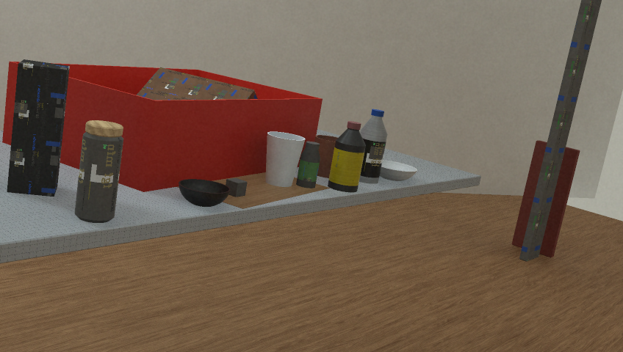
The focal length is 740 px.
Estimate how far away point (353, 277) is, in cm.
323.2
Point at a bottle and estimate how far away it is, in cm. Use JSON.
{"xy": [374, 147], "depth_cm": 175.4}
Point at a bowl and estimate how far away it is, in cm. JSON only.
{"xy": [201, 196], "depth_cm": 130.2}
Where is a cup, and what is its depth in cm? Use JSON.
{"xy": [282, 158], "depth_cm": 156.3}
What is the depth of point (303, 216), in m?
4.068
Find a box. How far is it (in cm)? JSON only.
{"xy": [37, 127], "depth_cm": 120.3}
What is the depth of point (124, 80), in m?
1.797
